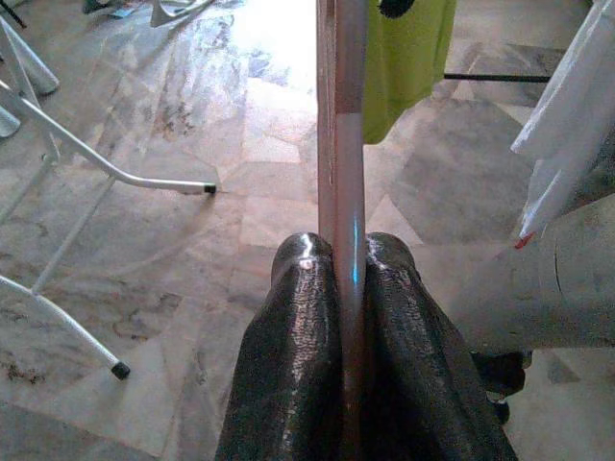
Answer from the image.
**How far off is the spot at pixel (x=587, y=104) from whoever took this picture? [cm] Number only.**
60.3

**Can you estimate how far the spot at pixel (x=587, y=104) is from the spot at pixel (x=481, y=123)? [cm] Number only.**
49.7

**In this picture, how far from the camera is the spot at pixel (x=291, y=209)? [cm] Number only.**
99.1

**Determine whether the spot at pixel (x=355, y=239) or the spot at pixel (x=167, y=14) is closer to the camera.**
spot at pixel (x=355, y=239)

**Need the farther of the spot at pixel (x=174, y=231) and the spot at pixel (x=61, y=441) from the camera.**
spot at pixel (x=174, y=231)

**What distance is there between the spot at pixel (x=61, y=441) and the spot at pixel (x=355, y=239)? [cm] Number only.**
94.2

